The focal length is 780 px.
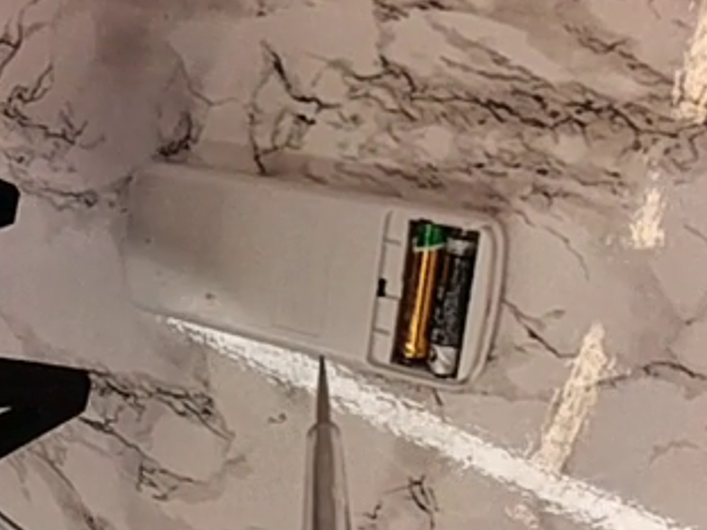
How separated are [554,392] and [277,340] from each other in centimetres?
9.0

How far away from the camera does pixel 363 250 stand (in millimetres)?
236

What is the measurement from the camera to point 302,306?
9.67 inches

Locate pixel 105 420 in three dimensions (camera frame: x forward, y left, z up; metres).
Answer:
(0.314, 0.104, -0.065)

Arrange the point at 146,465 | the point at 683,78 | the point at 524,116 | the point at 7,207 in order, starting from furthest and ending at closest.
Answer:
the point at 146,465, the point at 7,207, the point at 524,116, the point at 683,78

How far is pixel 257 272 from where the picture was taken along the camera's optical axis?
0.823 feet

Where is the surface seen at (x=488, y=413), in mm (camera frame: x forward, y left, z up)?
(245, -43, -47)

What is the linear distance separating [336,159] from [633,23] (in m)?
0.10

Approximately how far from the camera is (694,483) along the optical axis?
21.9cm

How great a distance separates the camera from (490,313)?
9.08 inches

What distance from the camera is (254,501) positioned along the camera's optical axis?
287 millimetres

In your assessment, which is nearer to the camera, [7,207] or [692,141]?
[692,141]

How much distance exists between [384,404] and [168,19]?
0.16 metres

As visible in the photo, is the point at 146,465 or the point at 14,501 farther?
the point at 14,501

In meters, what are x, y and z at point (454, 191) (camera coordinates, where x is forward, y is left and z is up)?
(0.240, -0.031, 0.023)

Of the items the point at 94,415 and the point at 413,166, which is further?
the point at 94,415

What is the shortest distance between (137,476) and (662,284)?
220mm

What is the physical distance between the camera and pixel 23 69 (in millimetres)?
308

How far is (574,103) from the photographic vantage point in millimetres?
221

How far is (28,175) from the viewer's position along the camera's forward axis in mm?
314

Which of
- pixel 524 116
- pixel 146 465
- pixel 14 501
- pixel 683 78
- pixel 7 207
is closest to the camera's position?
pixel 683 78

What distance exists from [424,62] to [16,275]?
0.669 feet

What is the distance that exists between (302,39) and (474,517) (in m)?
0.17
